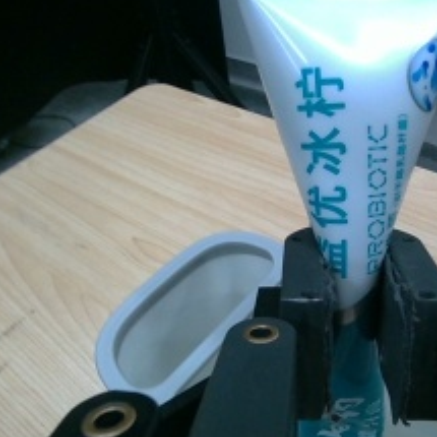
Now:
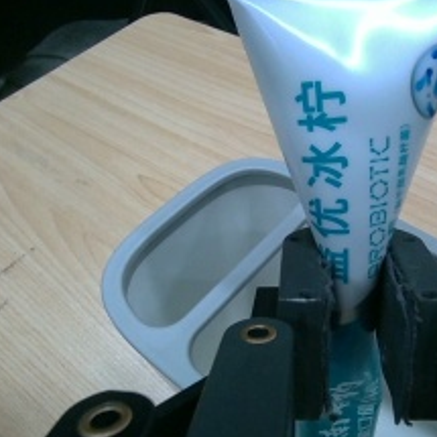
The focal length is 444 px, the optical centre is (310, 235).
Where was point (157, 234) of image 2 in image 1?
[145, 303]
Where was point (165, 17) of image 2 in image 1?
[160, 88]
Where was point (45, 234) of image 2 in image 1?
[45, 297]
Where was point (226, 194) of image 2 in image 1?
[207, 263]
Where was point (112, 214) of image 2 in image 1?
[108, 275]
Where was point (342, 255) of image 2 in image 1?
moved
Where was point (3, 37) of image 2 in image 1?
[8, 101]
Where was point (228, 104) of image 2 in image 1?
[217, 168]
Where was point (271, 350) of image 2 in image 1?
on the gripper
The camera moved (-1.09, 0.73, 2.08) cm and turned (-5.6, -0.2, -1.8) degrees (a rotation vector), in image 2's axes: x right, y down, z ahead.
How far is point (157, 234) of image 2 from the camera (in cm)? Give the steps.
Same point in image 1: (145, 303)
Lens distortion: small
With the camera's turn undone = (145, 303) rotated by (5.6, 0.2, 1.8) degrees = (147, 254)
Parallax in y = 254 - 234 = 20 px
Pixels from centre = 254 - 235 = 19 px
Depth = (focal length · move down - pixels from centre · move ahead) / parallax = (444 · 0.73 - 19 · 2.08) / 20 = (324.12 - 39.52) / 20 = 284.6 / 20 = 14.2 cm
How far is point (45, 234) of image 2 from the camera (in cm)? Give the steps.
Same point in image 1: (45, 297)
Lens distortion: small
With the camera's turn undone = (45, 297) rotated by (5.6, 0.2, 1.8) degrees = (48, 245)
Parallax in y = 245 - 234 = 11 px
Pixels from centre = 245 - 235 = 10 px
Depth = (focal length · move down - pixels from centre · move ahead) / parallax = (444 · 0.73 - 10 · 2.08) / 11 = (324.12 - 20.8) / 11 = 303.32 / 11 = 27.6 cm
